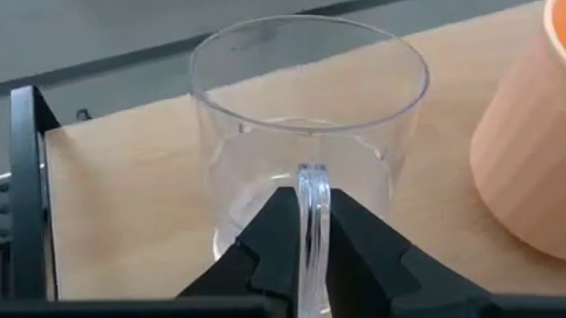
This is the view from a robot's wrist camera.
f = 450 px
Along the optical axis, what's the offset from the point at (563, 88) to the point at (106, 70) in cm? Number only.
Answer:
149.7
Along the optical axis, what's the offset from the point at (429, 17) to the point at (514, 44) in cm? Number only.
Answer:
-151.5
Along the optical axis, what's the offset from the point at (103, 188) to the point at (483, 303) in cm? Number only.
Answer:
-16.1
